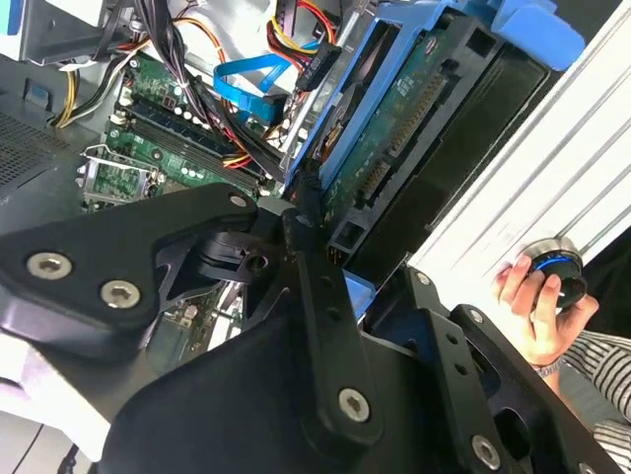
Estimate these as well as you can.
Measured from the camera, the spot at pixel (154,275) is 7.3 centimeters away.
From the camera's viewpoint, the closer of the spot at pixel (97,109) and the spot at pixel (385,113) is the spot at pixel (385,113).
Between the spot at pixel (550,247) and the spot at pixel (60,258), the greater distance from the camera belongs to the spot at pixel (550,247).
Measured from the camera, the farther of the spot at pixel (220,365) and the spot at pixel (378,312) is the spot at pixel (378,312).
